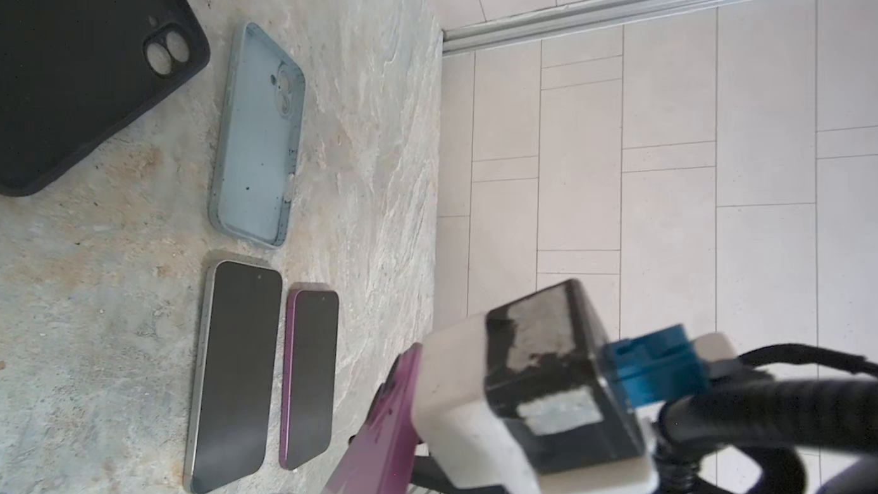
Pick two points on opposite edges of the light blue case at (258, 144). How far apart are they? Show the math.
Physical size ≈ 15.0 cm
Endpoints: (245, 237), (273, 42)
Size in pixels = √((273 − 245)² + (237 − 42)²) = 197 px
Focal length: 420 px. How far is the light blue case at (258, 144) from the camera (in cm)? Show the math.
Depth = focal length × physical size ÷ size in pixels = 420 × 15.0 ÷ 197 = 32.0 cm
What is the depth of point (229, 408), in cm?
30.6
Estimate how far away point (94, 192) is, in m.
0.223
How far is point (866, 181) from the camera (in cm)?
58.5
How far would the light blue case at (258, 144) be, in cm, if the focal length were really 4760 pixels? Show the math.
Depth = focal length × physical size ÷ size in pixels = 4760 × 15.0 ÷ 197 = 362.4 cm
